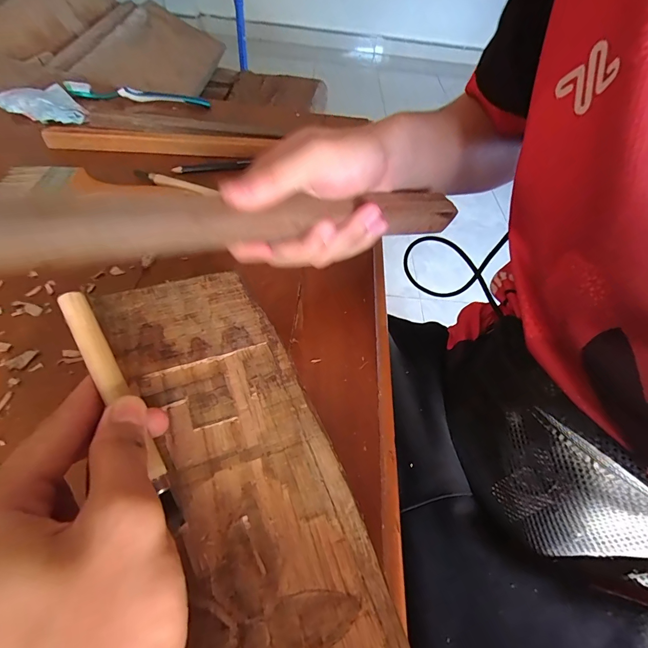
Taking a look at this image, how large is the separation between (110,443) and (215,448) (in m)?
0.054

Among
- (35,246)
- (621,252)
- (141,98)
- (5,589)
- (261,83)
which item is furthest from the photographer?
(261,83)

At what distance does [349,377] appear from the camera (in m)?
0.258

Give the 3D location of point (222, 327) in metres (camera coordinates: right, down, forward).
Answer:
(-0.064, 0.003, 0.227)

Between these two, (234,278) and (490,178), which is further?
(490,178)

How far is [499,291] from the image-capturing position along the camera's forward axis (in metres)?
0.378

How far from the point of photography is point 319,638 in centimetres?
13.3

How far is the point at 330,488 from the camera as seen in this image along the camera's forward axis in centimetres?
17.0

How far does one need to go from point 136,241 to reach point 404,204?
182mm

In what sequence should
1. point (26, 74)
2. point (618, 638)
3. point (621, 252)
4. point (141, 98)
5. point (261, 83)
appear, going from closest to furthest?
point (621, 252), point (618, 638), point (141, 98), point (26, 74), point (261, 83)

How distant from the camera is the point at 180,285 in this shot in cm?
24.7

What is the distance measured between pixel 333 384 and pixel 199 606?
14.5 cm

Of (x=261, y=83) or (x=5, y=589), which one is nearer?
(x=5, y=589)

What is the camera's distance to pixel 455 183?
0.341 metres

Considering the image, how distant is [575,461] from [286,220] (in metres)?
0.256

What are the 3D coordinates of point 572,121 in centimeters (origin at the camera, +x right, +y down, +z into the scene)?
(14.6, -11.9, 21.5)

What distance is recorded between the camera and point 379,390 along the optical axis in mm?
257

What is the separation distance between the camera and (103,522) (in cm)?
10.4

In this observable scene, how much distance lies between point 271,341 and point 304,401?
46 millimetres

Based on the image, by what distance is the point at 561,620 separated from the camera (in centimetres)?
23.8

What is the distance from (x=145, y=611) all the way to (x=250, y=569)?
60mm

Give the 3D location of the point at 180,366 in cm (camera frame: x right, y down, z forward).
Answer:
(-8.4, 2.5, 20.7)

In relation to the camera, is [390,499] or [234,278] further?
[234,278]
